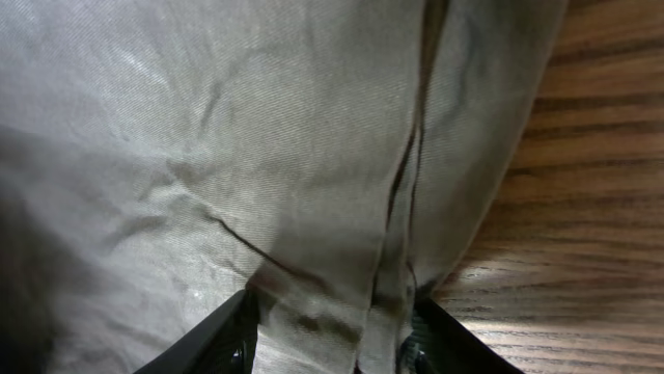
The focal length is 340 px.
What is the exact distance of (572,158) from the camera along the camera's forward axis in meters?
0.07

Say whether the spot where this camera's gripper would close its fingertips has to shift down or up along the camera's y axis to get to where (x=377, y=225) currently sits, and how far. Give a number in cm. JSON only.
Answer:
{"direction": "up", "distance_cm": 2.5}

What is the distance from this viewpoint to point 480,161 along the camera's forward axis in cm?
7.2

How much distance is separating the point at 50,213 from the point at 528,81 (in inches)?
6.62

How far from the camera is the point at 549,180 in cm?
7.0

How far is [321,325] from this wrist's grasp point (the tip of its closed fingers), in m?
0.01

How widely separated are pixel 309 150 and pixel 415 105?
27mm

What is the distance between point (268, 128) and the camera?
85mm

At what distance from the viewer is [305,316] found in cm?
10.3

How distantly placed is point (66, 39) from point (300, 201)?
8.2cm

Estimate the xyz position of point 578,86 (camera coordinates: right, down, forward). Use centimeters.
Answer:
(4.6, -1.8, 6.2)

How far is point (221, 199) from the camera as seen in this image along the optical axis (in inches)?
3.90

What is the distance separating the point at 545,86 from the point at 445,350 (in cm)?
5.3

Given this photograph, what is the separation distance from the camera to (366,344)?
10.0 centimetres

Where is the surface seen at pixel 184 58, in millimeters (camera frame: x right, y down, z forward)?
(-37, -32, 85)

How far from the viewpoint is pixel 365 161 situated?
0.08m

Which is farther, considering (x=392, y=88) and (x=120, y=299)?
(x=120, y=299)

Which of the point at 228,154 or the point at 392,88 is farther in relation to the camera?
the point at 228,154

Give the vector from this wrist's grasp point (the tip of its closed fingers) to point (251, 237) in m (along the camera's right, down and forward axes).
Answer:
(-0.023, -0.020, 0.005)

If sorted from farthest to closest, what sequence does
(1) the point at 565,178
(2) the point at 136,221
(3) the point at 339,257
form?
(2) the point at 136,221, (3) the point at 339,257, (1) the point at 565,178

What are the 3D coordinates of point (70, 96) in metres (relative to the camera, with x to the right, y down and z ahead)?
(-0.081, -0.028, 0.104)

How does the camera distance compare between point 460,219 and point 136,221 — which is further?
point 136,221

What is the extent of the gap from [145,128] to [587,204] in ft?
0.38

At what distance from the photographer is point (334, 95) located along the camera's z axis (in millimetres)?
76

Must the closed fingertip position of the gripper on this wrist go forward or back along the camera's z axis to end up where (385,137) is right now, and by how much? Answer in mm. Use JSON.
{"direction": "back", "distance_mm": 19}

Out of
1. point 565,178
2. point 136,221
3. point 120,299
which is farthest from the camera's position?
point 120,299
